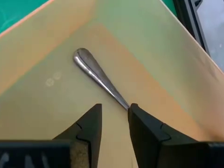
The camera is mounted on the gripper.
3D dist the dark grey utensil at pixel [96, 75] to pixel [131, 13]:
75 millimetres
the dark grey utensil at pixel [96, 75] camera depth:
175 millimetres
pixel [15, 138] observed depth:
135 millimetres
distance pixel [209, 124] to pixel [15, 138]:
239 millimetres
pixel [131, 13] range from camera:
159 millimetres
